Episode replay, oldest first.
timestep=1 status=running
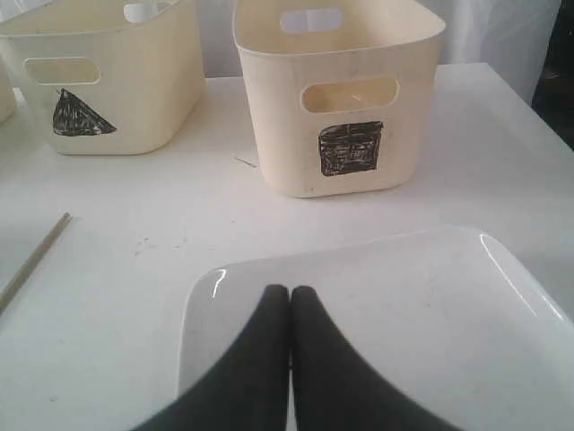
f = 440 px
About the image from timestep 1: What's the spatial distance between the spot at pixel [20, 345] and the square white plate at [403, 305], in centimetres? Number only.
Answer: 28.1
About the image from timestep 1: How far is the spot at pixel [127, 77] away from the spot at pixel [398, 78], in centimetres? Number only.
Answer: 28.4
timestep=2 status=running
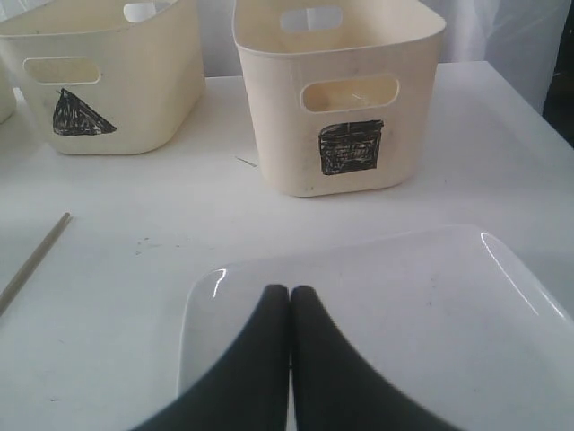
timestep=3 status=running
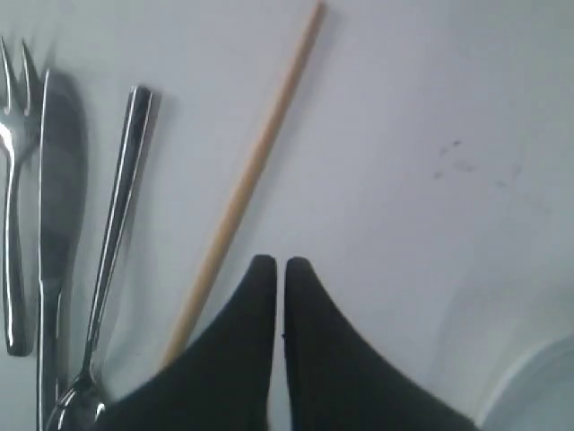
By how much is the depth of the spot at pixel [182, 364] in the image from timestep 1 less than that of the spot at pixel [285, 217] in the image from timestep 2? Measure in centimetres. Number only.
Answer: 12.4
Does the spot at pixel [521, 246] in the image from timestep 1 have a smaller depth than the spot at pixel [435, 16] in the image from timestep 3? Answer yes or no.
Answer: no
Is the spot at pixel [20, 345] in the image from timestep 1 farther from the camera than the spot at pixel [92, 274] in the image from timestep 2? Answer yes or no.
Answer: no
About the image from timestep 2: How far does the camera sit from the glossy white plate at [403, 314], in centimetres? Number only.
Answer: 31.8
